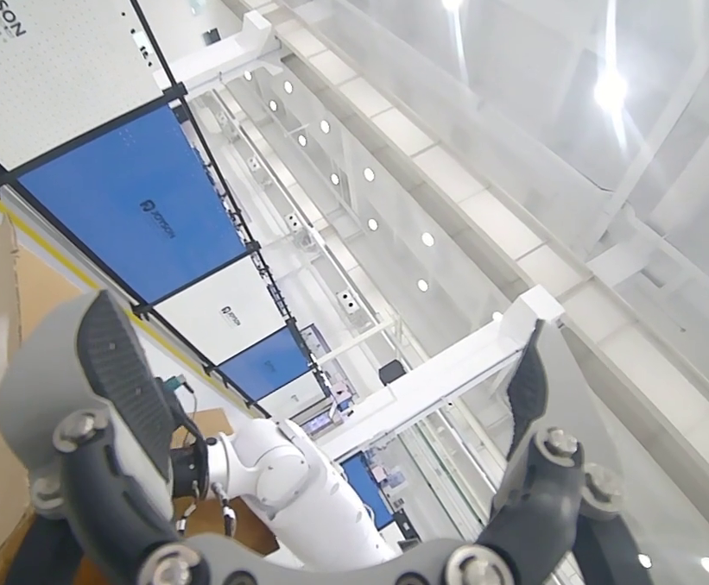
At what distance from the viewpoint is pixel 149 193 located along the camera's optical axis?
2.591 m

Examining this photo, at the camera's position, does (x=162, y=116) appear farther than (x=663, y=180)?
No

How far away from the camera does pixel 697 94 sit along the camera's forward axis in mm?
3711

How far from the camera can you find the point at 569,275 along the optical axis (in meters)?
5.506

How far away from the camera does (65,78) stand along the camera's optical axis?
1919mm

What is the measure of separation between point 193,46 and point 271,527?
28.760ft

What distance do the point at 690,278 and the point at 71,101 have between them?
19.028 feet

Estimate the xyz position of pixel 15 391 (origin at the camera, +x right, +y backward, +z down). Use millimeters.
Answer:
(-70, -77, 20)

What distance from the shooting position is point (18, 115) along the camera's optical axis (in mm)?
1900

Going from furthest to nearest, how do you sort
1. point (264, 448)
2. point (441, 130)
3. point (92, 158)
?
1. point (441, 130)
2. point (92, 158)
3. point (264, 448)

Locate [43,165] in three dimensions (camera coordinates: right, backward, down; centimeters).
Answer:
(-171.0, -211.4, -70.5)

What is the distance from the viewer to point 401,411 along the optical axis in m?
6.265

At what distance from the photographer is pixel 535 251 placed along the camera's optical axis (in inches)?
223.73

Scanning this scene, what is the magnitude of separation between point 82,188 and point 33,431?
280.2 centimetres

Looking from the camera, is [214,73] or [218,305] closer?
[218,305]

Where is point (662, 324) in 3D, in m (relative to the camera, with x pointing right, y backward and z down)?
(3.675, -5.037, 0.391)

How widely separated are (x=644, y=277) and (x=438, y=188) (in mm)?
2835

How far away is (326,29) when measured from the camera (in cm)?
723.5

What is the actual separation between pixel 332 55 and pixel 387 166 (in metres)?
2.262

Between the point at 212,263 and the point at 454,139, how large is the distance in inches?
177.31

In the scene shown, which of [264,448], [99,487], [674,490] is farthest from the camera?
[674,490]

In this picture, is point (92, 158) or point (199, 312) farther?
point (199, 312)

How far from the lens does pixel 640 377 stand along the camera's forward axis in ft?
16.036
